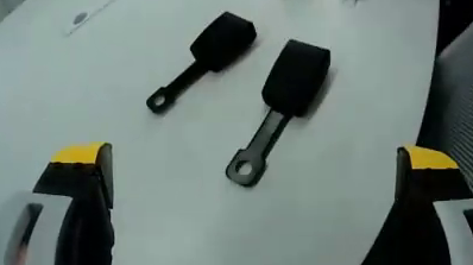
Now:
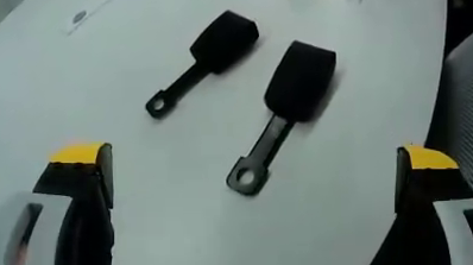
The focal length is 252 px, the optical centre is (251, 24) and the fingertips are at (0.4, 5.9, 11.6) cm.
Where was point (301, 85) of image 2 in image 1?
[297, 82]
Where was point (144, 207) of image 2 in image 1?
[143, 200]
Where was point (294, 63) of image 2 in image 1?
[289, 61]
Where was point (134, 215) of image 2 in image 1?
[134, 208]
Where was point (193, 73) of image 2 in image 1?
[192, 71]
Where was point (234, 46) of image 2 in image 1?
[232, 46]
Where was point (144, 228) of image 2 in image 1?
[143, 221]
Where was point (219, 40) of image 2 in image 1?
[217, 40]
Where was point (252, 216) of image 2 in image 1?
[250, 208]
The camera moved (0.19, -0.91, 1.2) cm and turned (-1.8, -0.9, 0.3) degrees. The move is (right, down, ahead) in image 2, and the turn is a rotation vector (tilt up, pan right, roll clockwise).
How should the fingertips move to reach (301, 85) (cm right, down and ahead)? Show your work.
In image 1: (297, 82)
Lens distortion: too large to triangulate
Depth by eye ≈ 21.7 cm
Right of the camera ≈ 4.5 cm
Down from the camera ≈ 5.5 cm
From the fingertips = (right, down, depth) - fingertips = (4.5, 5.5, 21.7) - (0.4, 5.9, 11.6) = (4.1, -0.4, 10.1) cm
Between the fingers? no
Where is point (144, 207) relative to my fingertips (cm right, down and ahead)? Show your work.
In image 1: (143, 200)
Lens distortion: too large to triangulate
Depth by eye ≈ 17.0 cm
Right of the camera ≈ -9.8 cm
Down from the camera ≈ 16.8 cm
From the fingertips = (right, down, depth) - fingertips = (-9.8, 16.8, 17.0) - (0.4, 5.9, 11.6) = (-10.2, 10.9, 5.4) cm
Between the fingers? no
